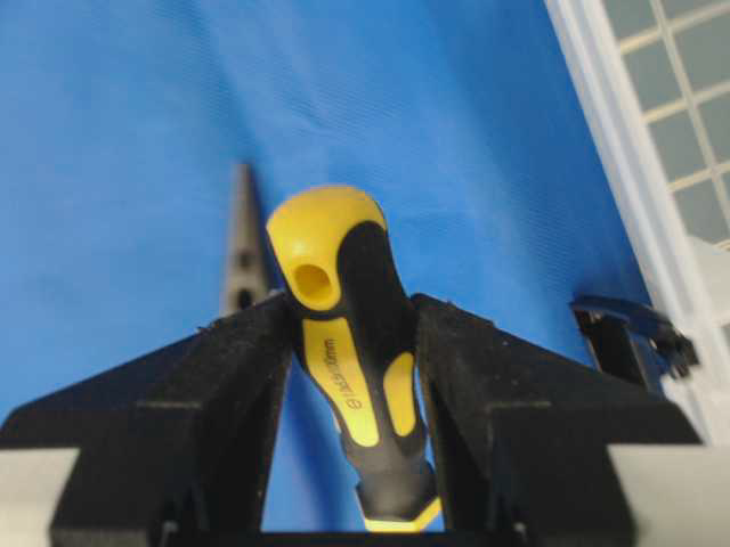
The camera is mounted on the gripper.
whether the spot at (348,295) is farther from the viewer than the spot at (489,225)
Yes or no?
no
Find the depth of the spot at (149,169). Use cm. Use a full sentence.
The distance between the camera and the spot at (149,169) comes out to 26.6 cm.
Depth ordering question: the spot at (94,327) in front of the spot at (478,400) relative to the camera? Yes or no?
no
the depth at the spot at (89,362)? Use cm. Use a full sentence.
The camera sees the spot at (89,362) at a depth of 29.3 cm.
Tell me the distance between the camera and the spot at (534,172). Use cm. Use a full sentence.
The spot at (534,172) lies at roughly 24.9 cm from the camera.
Find the real distance, not the image one, between the spot at (348,295) and the spot at (489,225). Use cm. Use a full sentence.
The spot at (348,295) and the spot at (489,225) are 13.8 cm apart.
Find the distance between the spot at (149,169) and the spot at (534,172). Use cm. Use a full sentence.
Going straight from the spot at (149,169) to the spot at (534,172) covers 13.5 cm.
